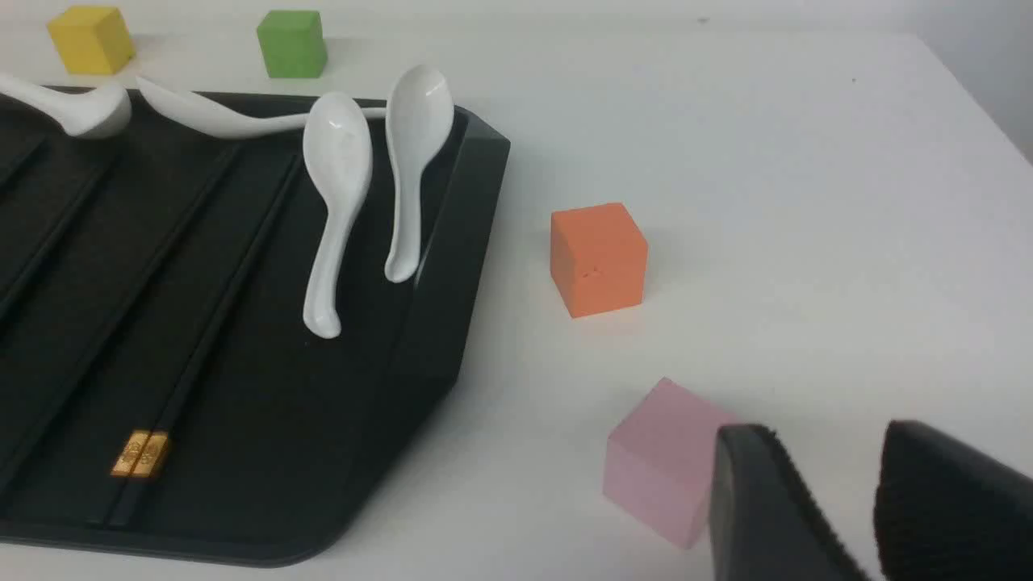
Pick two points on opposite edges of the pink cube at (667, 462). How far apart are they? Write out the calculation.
Actual span ≈ 4.7 cm
Edges: (637, 518), (702, 399)
Apparent span = √((702 − 637)² + (518 − 399)²) = 136 px
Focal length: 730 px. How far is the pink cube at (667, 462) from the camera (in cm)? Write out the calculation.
Distance from the camera = focal length × actual span / apparent span = 730 × 4.7 / 136 = 25.2 cm
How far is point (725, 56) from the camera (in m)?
0.518
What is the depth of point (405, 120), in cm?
38.6
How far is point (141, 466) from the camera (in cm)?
25.8
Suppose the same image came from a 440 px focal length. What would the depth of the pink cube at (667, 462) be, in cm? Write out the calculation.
Distance from the camera = focal length × actual span / apparent span = 440 × 4.7 / 136 = 15.2 cm
